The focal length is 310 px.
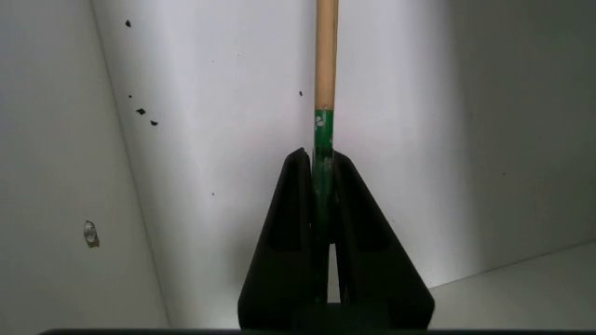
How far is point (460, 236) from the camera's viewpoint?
17.5 cm

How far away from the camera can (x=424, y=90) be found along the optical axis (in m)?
0.16

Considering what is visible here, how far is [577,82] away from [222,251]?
22.0 cm

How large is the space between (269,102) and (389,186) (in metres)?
0.08

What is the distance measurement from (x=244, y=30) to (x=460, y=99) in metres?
0.12

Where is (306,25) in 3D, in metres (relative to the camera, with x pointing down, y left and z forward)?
(-0.071, -0.005, 0.150)

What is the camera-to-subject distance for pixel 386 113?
0.527 feet

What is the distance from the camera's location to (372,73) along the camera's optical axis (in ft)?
0.51

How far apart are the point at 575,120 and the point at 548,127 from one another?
0.02 metres

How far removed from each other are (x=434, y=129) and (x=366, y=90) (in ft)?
0.14

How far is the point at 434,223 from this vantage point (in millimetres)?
174

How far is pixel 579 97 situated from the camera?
0.17 metres

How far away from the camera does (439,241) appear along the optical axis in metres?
0.17

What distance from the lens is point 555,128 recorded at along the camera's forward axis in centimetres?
17.0

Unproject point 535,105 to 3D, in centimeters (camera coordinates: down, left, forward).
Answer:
(-3.5, -13.4, 16.7)

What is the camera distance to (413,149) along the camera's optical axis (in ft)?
0.54

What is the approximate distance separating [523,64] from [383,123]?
8.4cm

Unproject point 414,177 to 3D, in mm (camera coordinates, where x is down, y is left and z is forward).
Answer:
(5, -66, 168)
